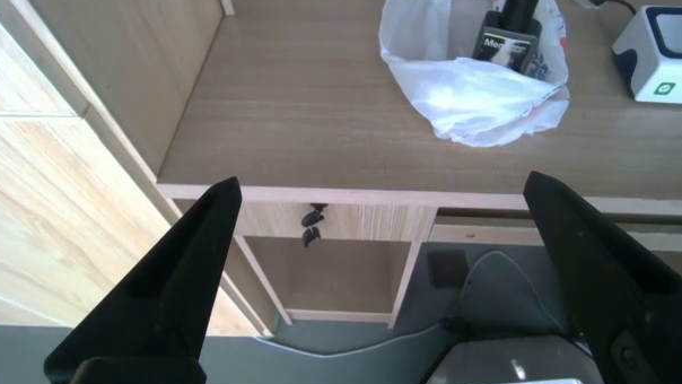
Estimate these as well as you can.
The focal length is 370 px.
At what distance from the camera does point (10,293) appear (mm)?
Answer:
715 millimetres
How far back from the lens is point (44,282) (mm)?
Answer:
649 millimetres
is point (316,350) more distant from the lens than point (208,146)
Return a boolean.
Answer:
true
